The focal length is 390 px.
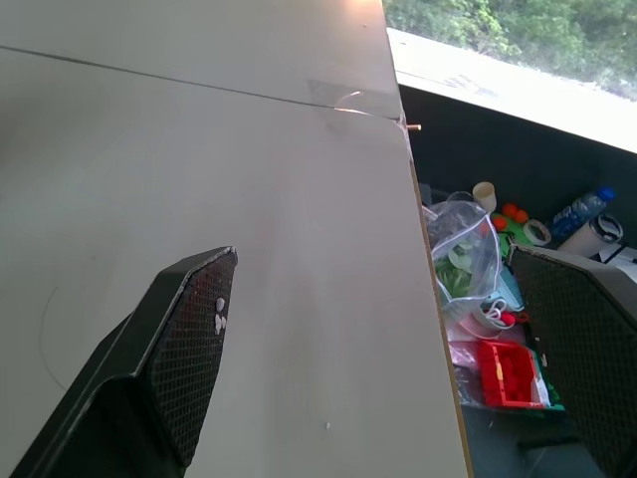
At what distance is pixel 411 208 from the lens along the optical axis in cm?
25.0

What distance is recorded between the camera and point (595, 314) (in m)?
0.070

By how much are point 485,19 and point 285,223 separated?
89.5 centimetres

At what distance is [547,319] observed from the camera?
0.282ft

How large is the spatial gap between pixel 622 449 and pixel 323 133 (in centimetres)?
23.1

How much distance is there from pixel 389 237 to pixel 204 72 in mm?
170

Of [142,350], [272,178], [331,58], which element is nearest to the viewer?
[142,350]

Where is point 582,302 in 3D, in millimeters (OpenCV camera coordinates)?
(51, 12, 74)

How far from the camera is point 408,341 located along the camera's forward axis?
19.3 centimetres

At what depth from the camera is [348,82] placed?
31.1 centimetres

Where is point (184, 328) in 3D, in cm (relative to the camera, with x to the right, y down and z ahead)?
(-2.3, 1.6, 7.0)

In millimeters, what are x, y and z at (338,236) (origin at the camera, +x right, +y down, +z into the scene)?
(14, -1, 217)

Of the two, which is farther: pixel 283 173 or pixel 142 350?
pixel 283 173

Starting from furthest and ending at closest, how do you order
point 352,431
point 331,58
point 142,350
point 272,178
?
point 331,58 > point 272,178 > point 352,431 > point 142,350

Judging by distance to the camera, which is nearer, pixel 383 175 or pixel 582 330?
pixel 582 330

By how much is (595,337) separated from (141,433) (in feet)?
0.261

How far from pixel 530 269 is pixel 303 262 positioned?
0.119m

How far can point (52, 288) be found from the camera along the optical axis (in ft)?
0.522

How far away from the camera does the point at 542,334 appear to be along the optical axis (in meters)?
0.088

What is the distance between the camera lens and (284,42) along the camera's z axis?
0.318 metres

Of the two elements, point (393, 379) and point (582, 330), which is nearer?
point (582, 330)

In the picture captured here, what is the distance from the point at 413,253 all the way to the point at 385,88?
0.535 feet

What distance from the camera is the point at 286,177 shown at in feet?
0.761
